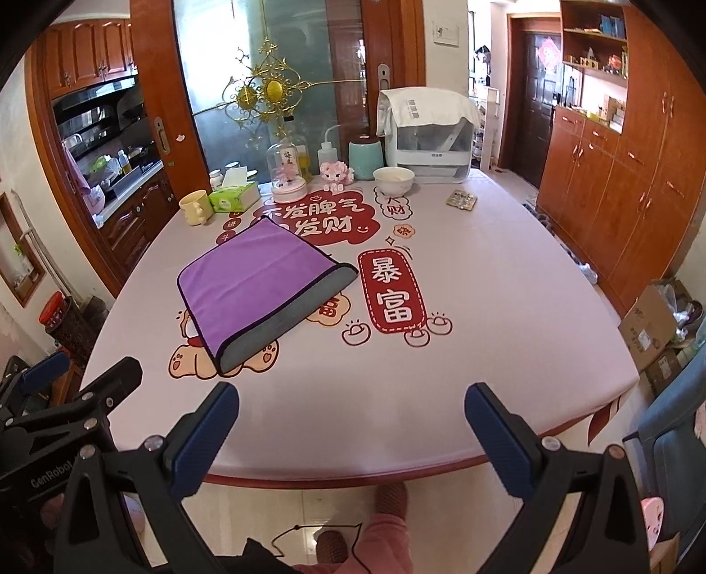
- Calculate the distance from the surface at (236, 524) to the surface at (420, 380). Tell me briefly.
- approx 99.8 centimeters
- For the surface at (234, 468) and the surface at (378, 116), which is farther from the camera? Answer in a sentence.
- The surface at (378, 116) is further away.
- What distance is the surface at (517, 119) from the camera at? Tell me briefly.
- 240.3 centimeters, roughly.
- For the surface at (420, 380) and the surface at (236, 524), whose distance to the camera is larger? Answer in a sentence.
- The surface at (236, 524), it's more distant.
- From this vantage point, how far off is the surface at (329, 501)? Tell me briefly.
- Roughly 77.8 centimeters.
